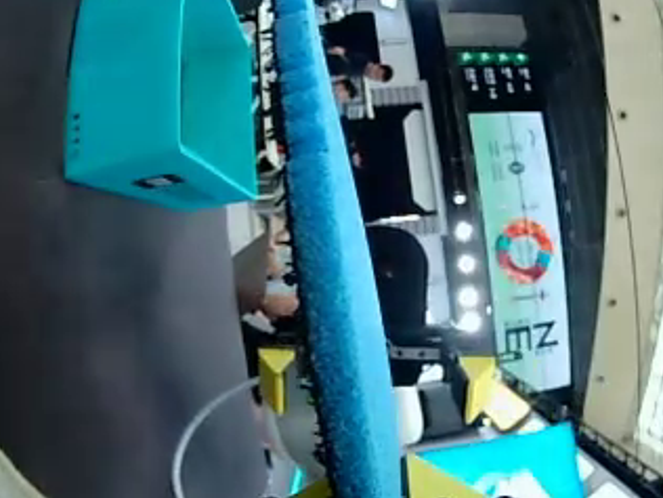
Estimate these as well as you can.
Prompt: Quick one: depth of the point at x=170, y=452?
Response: 0.55 m.

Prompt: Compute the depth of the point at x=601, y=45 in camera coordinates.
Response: 4.73 m.

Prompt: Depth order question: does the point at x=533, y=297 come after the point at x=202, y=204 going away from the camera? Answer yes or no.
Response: Yes.

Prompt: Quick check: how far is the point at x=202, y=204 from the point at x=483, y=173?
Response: 5.98 m.

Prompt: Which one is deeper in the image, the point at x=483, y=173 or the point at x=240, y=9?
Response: The point at x=483, y=173.

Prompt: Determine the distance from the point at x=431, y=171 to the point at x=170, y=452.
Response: 6.06 m.

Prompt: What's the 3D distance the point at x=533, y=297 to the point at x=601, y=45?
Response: 3.79 m.

